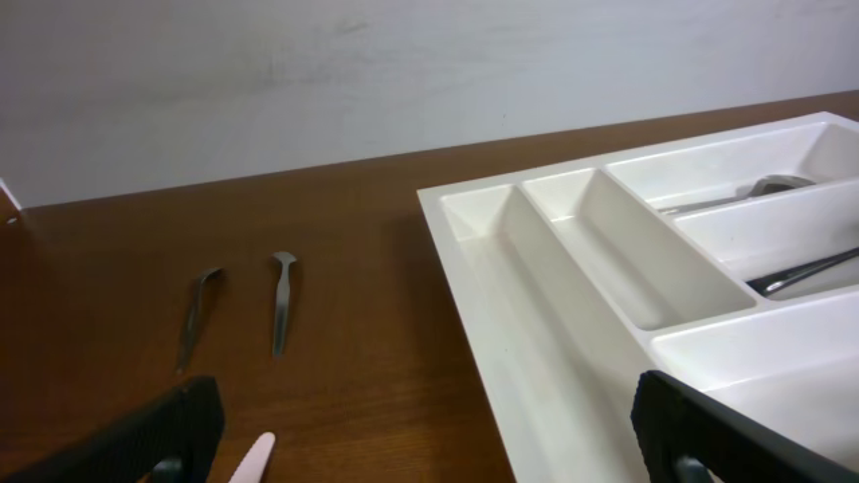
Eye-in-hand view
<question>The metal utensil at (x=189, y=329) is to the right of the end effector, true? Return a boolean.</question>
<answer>false</answer>
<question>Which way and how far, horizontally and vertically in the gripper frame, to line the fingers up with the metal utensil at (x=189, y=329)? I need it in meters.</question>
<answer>left: 0.200 meters, down: 0.150 meters</answer>
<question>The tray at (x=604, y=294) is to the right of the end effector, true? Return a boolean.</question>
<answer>true</answer>
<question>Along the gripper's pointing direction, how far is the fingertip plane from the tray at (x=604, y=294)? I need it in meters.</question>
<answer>0.158 meters</answer>
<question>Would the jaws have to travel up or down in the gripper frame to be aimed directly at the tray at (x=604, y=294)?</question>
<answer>down</answer>
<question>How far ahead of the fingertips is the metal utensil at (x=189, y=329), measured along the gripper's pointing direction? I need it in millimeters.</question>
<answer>219 millimeters</answer>
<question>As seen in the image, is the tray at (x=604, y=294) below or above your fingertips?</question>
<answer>above</answer>
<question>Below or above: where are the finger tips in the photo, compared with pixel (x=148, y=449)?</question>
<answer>above</answer>
